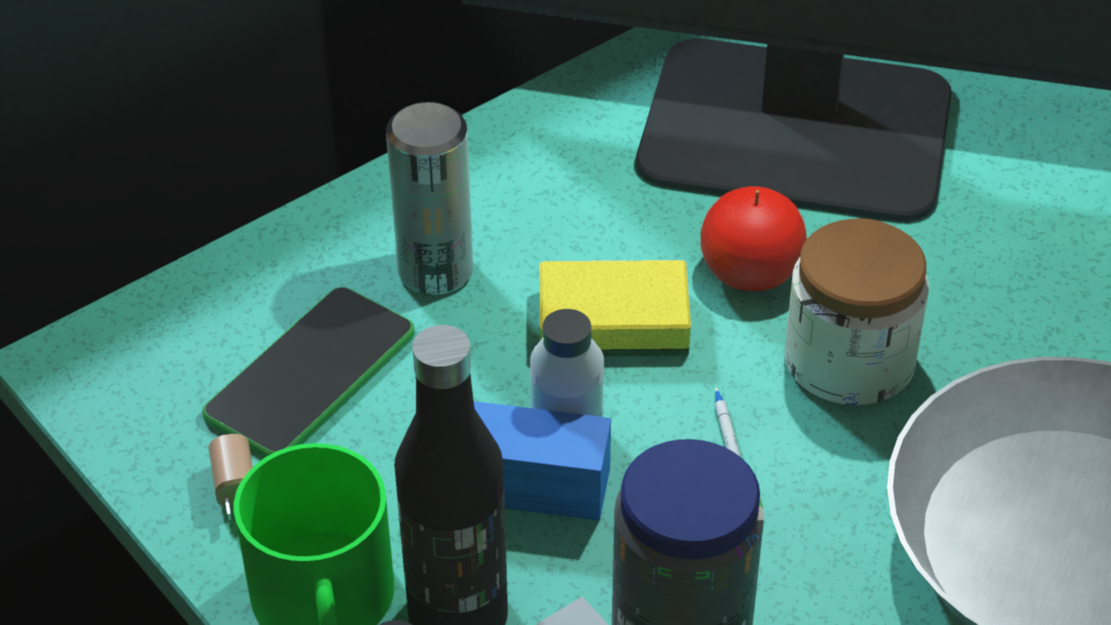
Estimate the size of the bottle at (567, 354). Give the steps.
Real span ~ 6.5 cm
Opposite edges: (566, 412), (568, 308)
Apparent span = sqrt((568 - 566)**2 + (412 - 308)**2) = 104 px
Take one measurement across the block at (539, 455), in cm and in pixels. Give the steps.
Real span ~ 6.4 cm
Opposite edges: (532, 511), (545, 409)
Apparent span = sqrt((545 - 532)**2 + (511 - 409)**2) = 103 px
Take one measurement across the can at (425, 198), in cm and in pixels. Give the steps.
Real span ~ 5.2 cm
Opposite edges: (392, 200), (470, 196)
Apparent span = sqrt((470 - 392)**2 + (200 - 196)**2) = 78 px
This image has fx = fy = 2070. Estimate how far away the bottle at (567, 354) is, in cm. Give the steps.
Depth = focal length * real span / apparent span = 2070 * 6.5 / 104 = 129.4 cm
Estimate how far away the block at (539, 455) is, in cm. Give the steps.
Depth = focal length * real span / apparent span = 2070 * 6.4 / 103 = 128.6 cm
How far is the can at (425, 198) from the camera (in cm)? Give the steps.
Depth = focal length * real span / apparent span = 2070 * 5.2 / 78 = 138.0 cm
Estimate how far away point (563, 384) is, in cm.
127.2
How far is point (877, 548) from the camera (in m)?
1.271
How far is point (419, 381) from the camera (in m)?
1.081
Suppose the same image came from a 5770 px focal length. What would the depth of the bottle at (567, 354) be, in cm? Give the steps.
Depth = focal length * real span / apparent span = 5770 * 6.5 / 104 = 360.6 cm
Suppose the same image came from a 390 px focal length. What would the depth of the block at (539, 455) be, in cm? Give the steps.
Depth = focal length * real span / apparent span = 390 * 6.4 / 103 = 24.2 cm
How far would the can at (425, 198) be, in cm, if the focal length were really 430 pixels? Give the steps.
Depth = focal length * real span / apparent span = 430 * 5.2 / 78 = 28.7 cm
